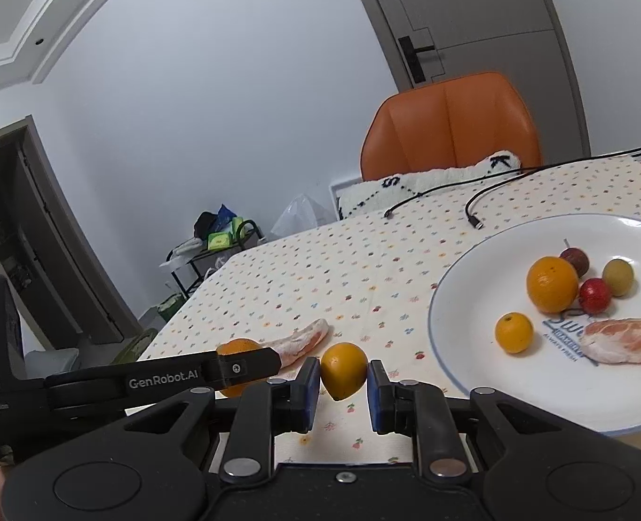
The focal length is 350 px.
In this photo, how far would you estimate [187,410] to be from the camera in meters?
0.08

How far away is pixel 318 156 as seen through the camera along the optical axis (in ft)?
5.72

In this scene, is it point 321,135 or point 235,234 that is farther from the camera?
point 235,234

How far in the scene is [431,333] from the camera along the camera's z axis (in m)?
0.19

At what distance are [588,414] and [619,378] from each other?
1.28 inches

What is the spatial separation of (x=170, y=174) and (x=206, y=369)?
7.057 ft

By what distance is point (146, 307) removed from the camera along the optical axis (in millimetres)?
2651

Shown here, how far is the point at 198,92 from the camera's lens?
1715 mm

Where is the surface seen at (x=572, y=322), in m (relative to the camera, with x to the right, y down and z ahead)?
(0.164, 0.039, 0.184)

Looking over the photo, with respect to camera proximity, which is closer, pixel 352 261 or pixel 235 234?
pixel 352 261

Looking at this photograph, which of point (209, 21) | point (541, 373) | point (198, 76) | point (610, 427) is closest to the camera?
point (610, 427)

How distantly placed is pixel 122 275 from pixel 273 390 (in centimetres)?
289.7

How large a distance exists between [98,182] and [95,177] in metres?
0.04

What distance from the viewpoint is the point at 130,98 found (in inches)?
71.48

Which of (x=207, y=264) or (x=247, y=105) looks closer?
(x=247, y=105)

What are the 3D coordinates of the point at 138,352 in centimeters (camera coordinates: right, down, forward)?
(-134.0, 64.8, 225.7)

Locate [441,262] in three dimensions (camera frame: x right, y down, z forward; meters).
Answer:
(0.119, 0.001, 0.331)

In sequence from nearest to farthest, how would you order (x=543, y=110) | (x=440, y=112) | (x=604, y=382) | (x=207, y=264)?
(x=604, y=382) < (x=440, y=112) < (x=543, y=110) < (x=207, y=264)

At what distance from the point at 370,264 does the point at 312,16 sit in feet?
5.09

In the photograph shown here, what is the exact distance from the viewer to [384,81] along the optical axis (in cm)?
147.7

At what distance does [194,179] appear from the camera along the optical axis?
1993 millimetres

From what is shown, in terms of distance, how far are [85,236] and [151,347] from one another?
2.45m

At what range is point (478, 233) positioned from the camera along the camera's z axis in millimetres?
349
